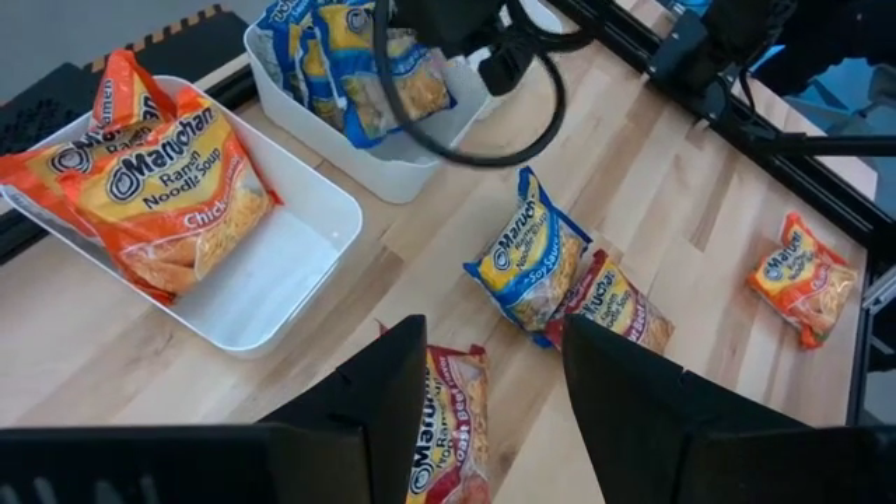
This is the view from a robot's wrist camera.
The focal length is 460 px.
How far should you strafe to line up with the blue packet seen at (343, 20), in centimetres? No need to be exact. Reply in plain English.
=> Maybe 10 cm to the left.
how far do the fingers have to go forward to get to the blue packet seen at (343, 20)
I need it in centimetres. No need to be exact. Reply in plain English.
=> About 31 cm along the axis.
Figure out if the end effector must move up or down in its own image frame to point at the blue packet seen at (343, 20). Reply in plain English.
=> Up, toward the blue packet seen at (343, 20).
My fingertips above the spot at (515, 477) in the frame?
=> Yes.
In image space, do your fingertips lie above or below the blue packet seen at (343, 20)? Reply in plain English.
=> The fingertips appear below the blue packet seen at (343, 20) in the 2D image.
